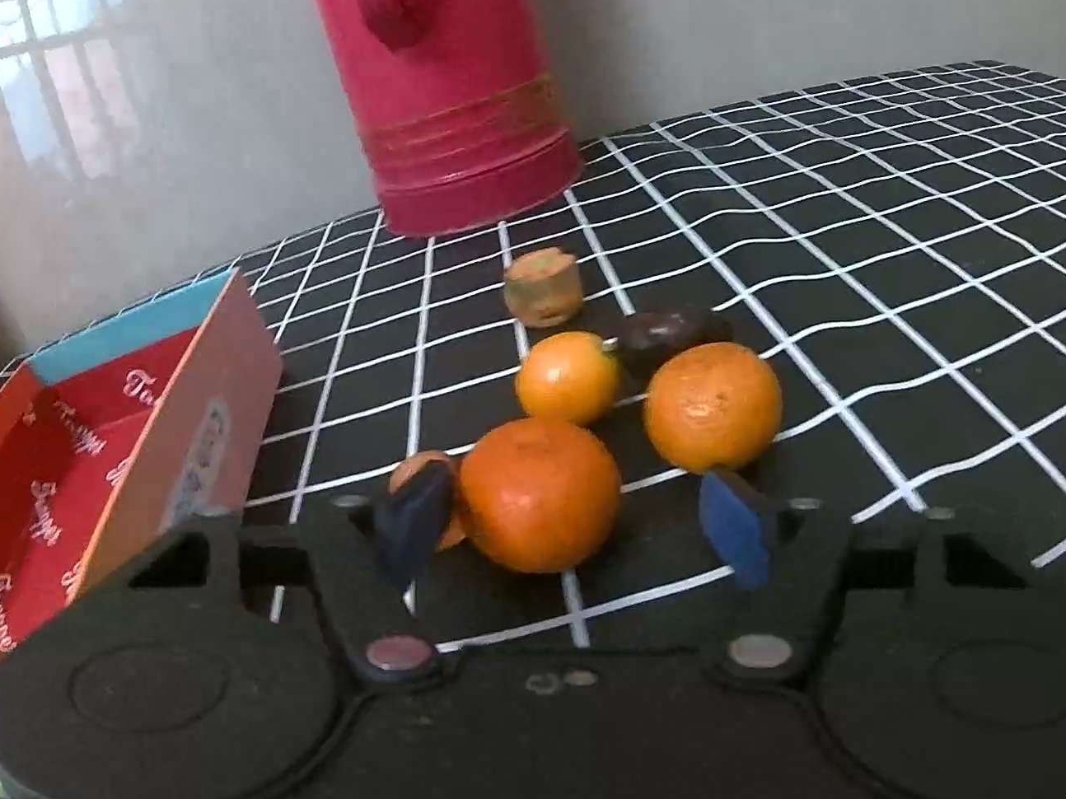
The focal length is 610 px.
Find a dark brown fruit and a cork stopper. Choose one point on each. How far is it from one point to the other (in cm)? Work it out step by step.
Dark brown fruit: pixel (667, 335), depth ≈ 18.5 cm
Cork stopper: pixel (544, 288), depth ≈ 25.2 cm
Gap in the image plane ≈ 4.6 cm
Depth gap = 25.2 - 18.5 = 6.7 cm
Distance = sqrt(gap in the image plane^2 + depth gap^2) = sqrt(4.6^2 + 6.7^2) = 8.1 cm
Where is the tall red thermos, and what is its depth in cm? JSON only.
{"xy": [432, 21], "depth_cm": 31.1}
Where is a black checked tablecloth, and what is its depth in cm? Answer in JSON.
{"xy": [927, 268], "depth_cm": 23.0}
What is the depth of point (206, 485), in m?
0.175
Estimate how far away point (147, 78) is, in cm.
40.0
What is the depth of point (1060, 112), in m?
0.356
